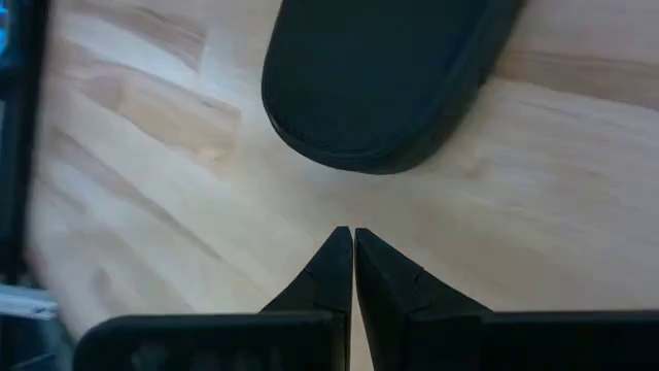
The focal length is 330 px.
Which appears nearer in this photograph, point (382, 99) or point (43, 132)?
point (382, 99)

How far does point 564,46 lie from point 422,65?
0.157ft

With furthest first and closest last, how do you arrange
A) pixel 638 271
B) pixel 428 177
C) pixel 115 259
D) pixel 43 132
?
pixel 43 132 > pixel 115 259 > pixel 428 177 > pixel 638 271

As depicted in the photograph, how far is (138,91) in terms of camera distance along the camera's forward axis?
0.27 metres

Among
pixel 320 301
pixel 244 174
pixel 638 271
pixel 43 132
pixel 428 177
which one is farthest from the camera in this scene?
pixel 43 132

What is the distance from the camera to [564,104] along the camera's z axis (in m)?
0.11

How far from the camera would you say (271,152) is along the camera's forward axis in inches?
7.27

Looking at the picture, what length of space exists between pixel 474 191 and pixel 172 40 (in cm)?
22.5

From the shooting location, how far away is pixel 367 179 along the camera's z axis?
151 mm

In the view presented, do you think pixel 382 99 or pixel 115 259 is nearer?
pixel 382 99

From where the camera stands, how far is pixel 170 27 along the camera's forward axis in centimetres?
23.8

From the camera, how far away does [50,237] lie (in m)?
0.40

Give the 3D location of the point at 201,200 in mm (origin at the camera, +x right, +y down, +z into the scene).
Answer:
(-84, 10, 223)

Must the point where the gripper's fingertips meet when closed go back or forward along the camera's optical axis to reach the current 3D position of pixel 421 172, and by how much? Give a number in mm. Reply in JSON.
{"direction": "forward", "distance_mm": 28}

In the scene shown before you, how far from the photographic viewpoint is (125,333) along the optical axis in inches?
1.37

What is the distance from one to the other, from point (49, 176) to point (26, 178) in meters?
0.06

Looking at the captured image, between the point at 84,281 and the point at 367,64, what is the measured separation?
375 mm

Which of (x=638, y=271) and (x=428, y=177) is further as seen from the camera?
(x=428, y=177)

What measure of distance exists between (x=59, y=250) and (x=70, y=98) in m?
0.17

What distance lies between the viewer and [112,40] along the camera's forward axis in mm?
292

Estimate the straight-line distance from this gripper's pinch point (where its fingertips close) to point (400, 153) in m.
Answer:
0.03

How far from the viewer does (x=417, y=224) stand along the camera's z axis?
0.14 m

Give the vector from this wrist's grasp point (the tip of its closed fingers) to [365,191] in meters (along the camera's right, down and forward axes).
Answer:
(0.006, -0.016, 0.043)

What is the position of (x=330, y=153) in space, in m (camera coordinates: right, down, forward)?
(0.001, -0.012, 0.122)

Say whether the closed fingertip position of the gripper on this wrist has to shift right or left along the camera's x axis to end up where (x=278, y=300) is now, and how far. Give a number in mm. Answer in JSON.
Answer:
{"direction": "left", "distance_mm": 20}

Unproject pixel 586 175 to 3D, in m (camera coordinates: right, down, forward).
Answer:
(0.082, -0.003, 0.106)

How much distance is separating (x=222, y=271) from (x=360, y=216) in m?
0.11
